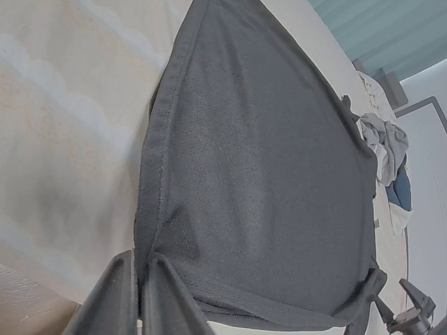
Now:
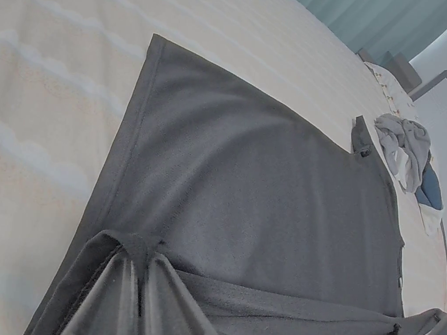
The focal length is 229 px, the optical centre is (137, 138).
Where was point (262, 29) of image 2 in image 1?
[278, 6]
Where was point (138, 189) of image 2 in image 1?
[195, 68]
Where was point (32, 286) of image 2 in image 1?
[107, 117]
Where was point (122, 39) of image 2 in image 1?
out of view
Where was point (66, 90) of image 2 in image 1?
out of view
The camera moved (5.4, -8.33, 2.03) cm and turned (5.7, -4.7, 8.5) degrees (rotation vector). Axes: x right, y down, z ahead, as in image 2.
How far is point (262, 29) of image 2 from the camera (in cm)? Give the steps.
Match in image 1: (278, 6)
Lens distortion: too large to triangulate
Depth: about 42.6 cm
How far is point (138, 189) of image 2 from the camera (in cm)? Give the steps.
Match in image 1: (195, 68)
Lens distortion: small
Without the rotation = (195, 68) rotated by (-5.7, 4.7, -8.5) degrees = (204, 82)
Disparity in y = 82 - 189 = -107 px
Pixels from centre = 82 - 138 = -56 px
Depth = (focal length * move down - pixels from centre * move ahead) / disparity = (229 * (-8.33) - (-56) * 2.03) / (-107) = (-1907.57 - (-113.68)) / (-107) = -1793.89 / (-107) = 16.8 cm
